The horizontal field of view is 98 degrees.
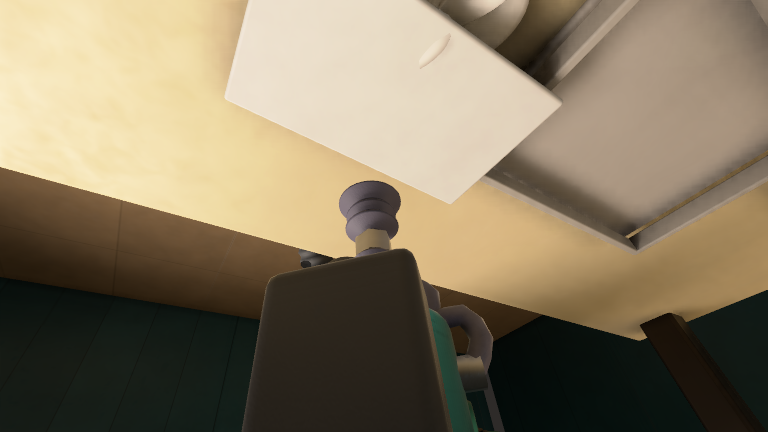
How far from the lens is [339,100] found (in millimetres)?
228

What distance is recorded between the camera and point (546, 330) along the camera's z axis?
248.8cm

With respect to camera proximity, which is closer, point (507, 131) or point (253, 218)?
point (507, 131)

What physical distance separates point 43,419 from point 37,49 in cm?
200.5

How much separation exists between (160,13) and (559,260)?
0.491 metres

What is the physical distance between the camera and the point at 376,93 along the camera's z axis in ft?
0.732

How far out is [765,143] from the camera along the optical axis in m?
0.323

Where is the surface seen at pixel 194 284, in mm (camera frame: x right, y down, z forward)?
(-1046, 378, 1853)

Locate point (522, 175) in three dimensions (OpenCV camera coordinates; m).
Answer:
(0.134, -0.039, 0.325)

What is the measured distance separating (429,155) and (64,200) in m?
1.706

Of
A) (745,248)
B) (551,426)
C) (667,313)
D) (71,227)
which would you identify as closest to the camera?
(745,248)

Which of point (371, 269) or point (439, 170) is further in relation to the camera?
point (439, 170)

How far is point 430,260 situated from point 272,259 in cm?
147.6

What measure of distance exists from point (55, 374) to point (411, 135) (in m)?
2.163

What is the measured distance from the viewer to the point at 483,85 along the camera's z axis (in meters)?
0.217

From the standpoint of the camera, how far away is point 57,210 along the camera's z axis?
138.0cm

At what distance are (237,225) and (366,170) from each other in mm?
152

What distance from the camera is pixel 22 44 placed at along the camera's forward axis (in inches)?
8.40

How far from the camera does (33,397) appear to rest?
146.8cm

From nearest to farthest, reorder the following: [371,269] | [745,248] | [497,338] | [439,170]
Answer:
[371,269], [439,170], [745,248], [497,338]

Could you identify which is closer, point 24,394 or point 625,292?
point 625,292

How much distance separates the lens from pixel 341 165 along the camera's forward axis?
1.006ft

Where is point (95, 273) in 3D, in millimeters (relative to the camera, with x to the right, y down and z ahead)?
(-1465, 292, 1704)
